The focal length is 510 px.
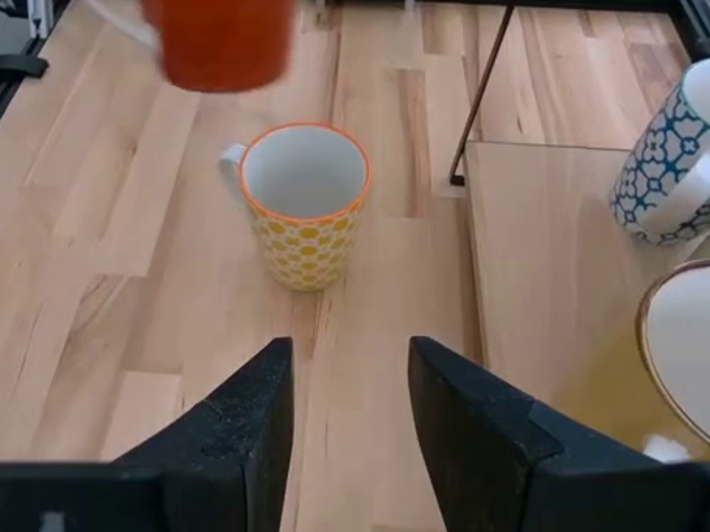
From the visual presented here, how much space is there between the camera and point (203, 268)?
0.40 meters

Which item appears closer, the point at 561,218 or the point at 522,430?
the point at 522,430

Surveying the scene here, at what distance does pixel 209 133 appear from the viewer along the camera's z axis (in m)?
0.48

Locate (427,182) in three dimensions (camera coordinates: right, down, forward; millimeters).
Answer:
(64, -76, 469)

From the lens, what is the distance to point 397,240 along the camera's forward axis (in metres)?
0.43

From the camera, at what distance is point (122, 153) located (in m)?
0.46

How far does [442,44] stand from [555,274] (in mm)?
337

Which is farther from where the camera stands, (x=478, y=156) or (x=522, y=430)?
(x=478, y=156)

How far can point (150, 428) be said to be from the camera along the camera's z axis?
0.33 m

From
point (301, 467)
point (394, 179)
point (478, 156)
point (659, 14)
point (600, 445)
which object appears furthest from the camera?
point (659, 14)

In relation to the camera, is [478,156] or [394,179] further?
[394,179]

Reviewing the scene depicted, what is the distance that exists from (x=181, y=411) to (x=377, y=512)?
0.480 ft

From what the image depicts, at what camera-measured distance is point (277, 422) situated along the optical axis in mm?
78

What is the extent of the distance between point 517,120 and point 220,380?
1.257 feet

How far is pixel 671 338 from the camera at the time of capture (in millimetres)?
219

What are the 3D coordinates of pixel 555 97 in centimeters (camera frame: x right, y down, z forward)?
(20.6, -17.6, 54.5)

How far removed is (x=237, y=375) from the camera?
8.4 cm

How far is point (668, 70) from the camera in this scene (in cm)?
58.2

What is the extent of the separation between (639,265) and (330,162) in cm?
23.2

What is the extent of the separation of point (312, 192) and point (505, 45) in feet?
1.15

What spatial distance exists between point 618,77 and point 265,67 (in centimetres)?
45.9

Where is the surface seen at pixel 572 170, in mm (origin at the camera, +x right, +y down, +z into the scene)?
(174, -77, 424)

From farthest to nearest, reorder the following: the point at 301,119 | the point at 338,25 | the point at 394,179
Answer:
the point at 338,25
the point at 301,119
the point at 394,179
